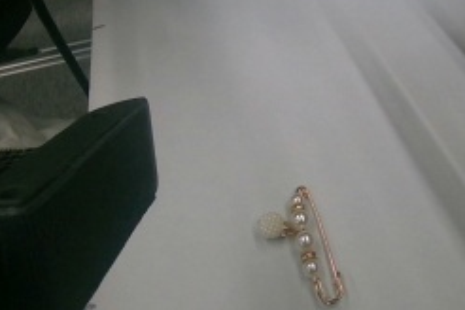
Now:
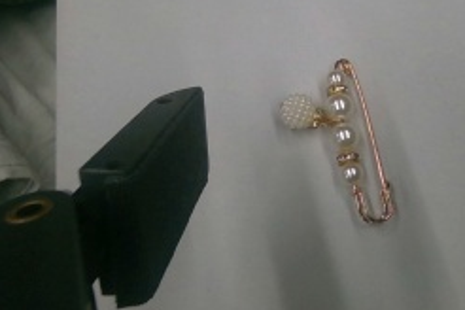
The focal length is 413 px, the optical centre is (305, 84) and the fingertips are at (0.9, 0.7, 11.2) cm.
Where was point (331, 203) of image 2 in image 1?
[298, 291]
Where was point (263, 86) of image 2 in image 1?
[244, 209]
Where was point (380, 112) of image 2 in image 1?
[332, 223]
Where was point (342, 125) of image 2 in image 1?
[303, 232]
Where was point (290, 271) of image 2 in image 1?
out of view
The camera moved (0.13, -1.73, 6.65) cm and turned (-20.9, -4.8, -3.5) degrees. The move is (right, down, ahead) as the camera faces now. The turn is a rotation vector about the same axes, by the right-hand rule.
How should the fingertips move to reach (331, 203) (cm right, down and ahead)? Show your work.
Match in image 1: (298, 291)
Lens distortion: small
With the camera's turn undone = (298, 291) rotated by (20.9, 4.8, 3.5) degrees = (325, 126)
Disparity in y = 126 − 203 = -77 px
Pixels from centre = 126 − 84 = 42 px
Depth = (focal length × move down − pixels from centre × move ahead) ÷ disparity = (413 × (-1.73) − 42 × 6.65) ÷ (-77) = (-714.49 − 279.3) ÷ (-77) = -993.79 ÷ (-77) = 12.9 cm
Right of the camera = (x − centre x) × depth ÷ focal length = (331 − 305) × 12.9 ÷ 413 = 0.8 cm
Down from the camera = (y − centre y) × depth ÷ focal length = (203 − 84) × 12.9 ÷ 413 = 3.7 cm
Offset = (right, down, depth) − fingertips = (0.8, 3.7, 12.9) − (0.9, 0.7, 11.2) = (-0.1, 3.0, 1.7) cm
Between the fingers? no
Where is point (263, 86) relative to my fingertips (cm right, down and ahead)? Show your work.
Match in image 1: (244, 209)
Lens distortion: small
With the camera's turn undone = (244, 209) rotated by (20.9, 4.8, 3.5) degrees = (278, 52)
Disparity in y = 52 − 86 = -34 px
Pixels from centre = 52 − 84 = -32 px
Depth = (focal length × move down − pixels from centre × move ahead) ÷ disparity = (413 × (-1.73) − (-32) × 6.65) ÷ (-34) = (-714.49 − (-212.8)) ÷ (-34) = -501.69 ÷ (-34) = 14.8 cm
Right of the camera = (x − centre x) × depth ÷ focal length = (263 − 305) × 14.8 ÷ 413 = -1.5 cm
Down from the camera = (y − centre y) × depth ÷ focal length = (86 − 84) × 14.8 ÷ 413 = 0.1 cm
Offset = (right, down, depth) − fingertips = (-1.5, 0.1, 14.8) − (0.9, 0.7, 11.2) = (-2.4, -0.6, 3.6) cm
Between the fingers? no
